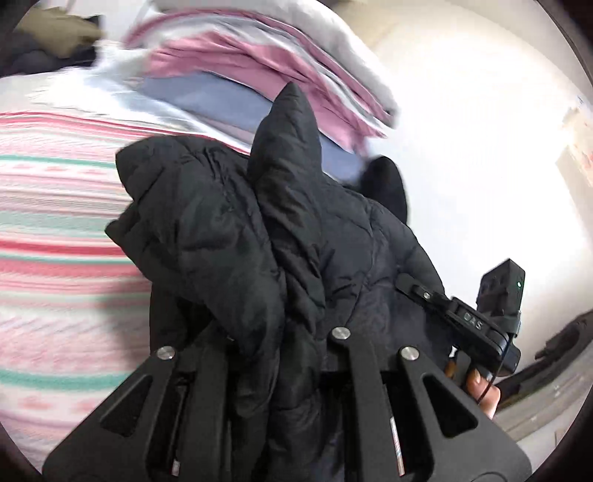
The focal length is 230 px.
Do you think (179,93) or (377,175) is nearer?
(179,93)

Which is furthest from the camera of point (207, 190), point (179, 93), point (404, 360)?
point (179, 93)

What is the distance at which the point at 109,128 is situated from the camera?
0.29 metres

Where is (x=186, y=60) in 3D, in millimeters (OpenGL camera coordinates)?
(-245, 426, -387)

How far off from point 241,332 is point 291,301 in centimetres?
2.4

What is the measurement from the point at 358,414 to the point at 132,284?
0.796ft

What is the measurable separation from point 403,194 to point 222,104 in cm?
67.1

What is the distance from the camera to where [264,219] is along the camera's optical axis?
0.10 m

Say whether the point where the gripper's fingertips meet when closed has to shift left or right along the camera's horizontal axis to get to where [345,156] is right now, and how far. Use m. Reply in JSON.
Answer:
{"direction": "right", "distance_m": 0.200}

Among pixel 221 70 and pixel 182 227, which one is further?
pixel 221 70

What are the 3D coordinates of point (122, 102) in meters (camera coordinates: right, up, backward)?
(-0.360, 0.291, -0.333)

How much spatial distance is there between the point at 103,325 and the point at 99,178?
0.20 metres

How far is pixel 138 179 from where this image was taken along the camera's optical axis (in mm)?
77

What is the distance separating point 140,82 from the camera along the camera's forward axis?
0.37 metres

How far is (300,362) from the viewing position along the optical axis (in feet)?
0.24

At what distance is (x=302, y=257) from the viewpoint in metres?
0.10

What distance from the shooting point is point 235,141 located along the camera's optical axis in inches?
19.96

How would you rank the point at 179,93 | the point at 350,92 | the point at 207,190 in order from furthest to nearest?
the point at 350,92, the point at 179,93, the point at 207,190

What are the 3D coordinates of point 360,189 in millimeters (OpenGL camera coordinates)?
(265, 175, -797)

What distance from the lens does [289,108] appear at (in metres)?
0.11

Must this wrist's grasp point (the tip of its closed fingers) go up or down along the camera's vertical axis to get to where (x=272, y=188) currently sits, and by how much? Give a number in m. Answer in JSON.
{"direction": "up", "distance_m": 0.056}

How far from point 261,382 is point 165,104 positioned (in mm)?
560

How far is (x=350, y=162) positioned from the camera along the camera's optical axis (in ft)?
2.51

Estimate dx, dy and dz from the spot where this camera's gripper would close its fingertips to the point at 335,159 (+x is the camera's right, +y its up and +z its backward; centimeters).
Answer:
(16.1, 29.7, -60.3)

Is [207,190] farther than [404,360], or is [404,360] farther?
[207,190]

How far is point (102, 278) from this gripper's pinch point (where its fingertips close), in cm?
20.0

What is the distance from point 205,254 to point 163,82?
56.8 cm
